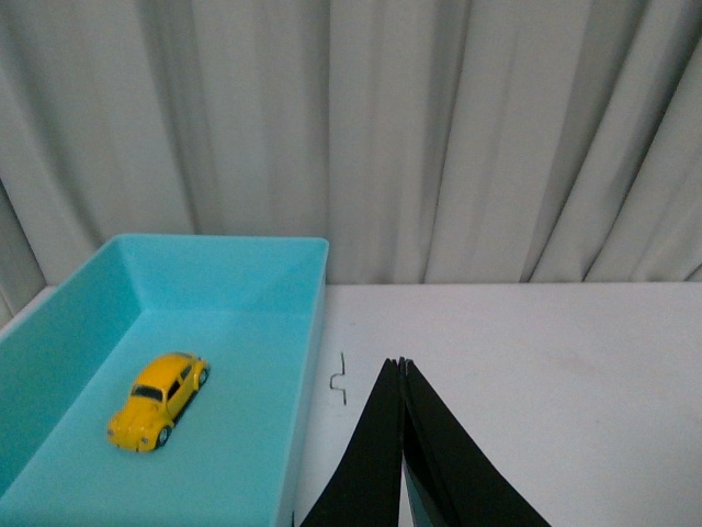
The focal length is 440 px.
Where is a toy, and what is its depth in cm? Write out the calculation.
Position in the image: (161, 390)
Edges: (132, 384), (178, 414)
Size in the image = √((178 - 132)² + (414 - 384)²) = 55 px
True size ≈ 4.7 cm
Distance = focal length × true size / size in the image = 440 × 4.7 / 55 = 37.6 cm
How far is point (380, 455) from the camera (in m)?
0.069
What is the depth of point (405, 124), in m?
0.455
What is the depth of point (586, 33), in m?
0.417
